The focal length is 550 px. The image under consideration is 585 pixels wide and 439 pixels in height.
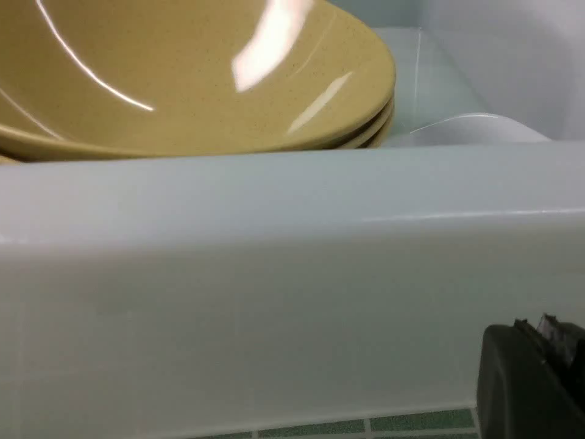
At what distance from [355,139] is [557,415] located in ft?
0.49

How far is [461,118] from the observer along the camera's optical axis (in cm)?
33.9

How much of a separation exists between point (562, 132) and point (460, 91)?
134 millimetres

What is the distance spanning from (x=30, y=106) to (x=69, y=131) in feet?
0.07

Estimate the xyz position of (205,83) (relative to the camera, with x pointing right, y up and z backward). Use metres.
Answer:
(-0.052, 0.082, -0.337)

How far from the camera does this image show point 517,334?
0.342ft

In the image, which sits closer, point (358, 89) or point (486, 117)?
point (358, 89)

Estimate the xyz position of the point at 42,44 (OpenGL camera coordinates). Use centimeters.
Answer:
(-13.0, 9.1, -29.8)

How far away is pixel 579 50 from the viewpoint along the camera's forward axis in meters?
0.35

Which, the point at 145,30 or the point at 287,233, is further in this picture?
the point at 145,30

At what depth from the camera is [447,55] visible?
53.8 cm

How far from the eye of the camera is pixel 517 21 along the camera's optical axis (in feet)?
1.36

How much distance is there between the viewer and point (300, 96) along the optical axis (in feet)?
1.01

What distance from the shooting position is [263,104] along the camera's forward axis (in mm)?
323

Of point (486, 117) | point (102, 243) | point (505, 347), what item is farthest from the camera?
point (486, 117)

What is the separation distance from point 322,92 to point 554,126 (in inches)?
7.19

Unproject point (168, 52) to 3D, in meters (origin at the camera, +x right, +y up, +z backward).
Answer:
(-0.074, 0.100, -0.336)

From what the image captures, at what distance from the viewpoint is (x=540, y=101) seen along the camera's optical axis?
390 millimetres

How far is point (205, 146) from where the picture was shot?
31.5 cm

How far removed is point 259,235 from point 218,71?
226mm

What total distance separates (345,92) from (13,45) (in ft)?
0.54

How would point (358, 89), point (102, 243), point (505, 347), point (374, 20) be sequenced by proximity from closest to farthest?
point (505, 347) → point (102, 243) → point (358, 89) → point (374, 20)
